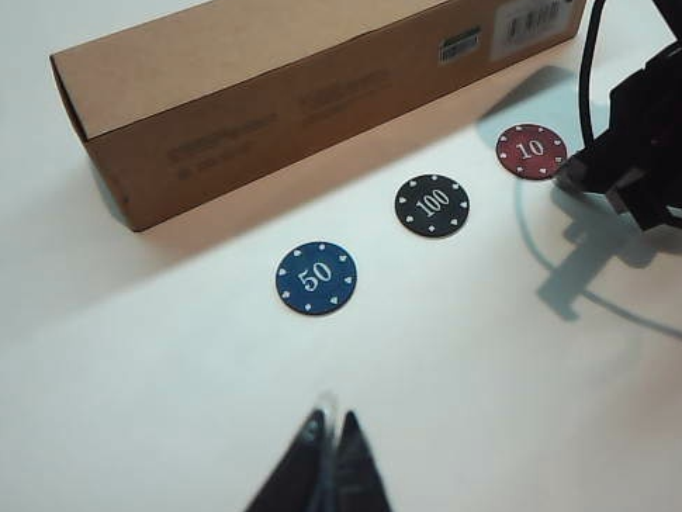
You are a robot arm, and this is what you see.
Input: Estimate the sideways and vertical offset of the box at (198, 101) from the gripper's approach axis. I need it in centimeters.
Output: 7.8 centimeters to the left, 2.7 centimeters down.
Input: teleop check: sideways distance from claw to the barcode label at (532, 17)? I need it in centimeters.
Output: 8.7 centimeters to the right.
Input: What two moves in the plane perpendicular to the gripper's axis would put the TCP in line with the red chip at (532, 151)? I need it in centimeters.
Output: 8.3 centimeters to the right, 7.6 centimeters down.
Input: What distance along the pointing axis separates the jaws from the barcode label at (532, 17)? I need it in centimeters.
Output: 30.8 centimeters.
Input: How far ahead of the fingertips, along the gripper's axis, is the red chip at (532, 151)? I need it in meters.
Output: 0.250 meters.
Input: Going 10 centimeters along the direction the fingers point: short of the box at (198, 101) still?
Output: Yes.
